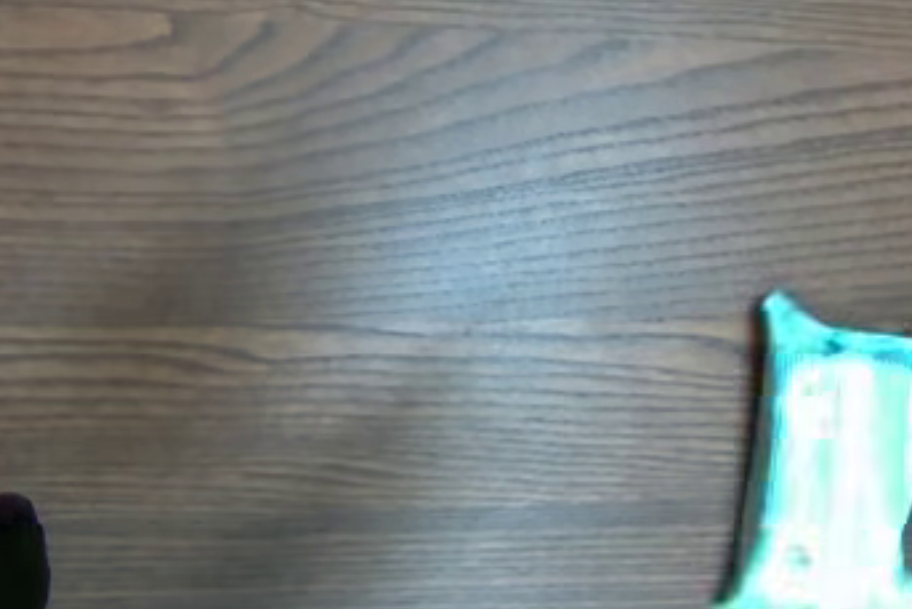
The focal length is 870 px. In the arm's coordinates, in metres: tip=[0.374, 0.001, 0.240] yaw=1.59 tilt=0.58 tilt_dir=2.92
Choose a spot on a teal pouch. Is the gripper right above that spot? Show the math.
Teal pouch: at (825, 578)
Spot straight below the gripper: (384, 394)
Offset right in the image ≈ 0.179 m
Offset up in the image ≈ -0.074 m
Image right, in the arm's axes = (cos(yaw), sin(yaw)) = (cos(1.59), sin(1.59)) = (-0.019, 1.000)
Image up, in the arm's axes = (-sin(yaw), cos(yaw)) = (-1.000, -0.019)
Move = offset right × image right + offset up × image up = 0.179 × (-0.019, 1.000) + (-0.074) × (-1.000, -0.019) = (0.071, 0.180) m
New position = tip + move = (0.374, 0.001) + (0.071, 0.180) = (0.445, 0.181) m
Distance to move = √(0.071² + 0.180²) = 0.193 m
Lined up (within 0.02 m)? 0.193 ≥ 0.02, so no
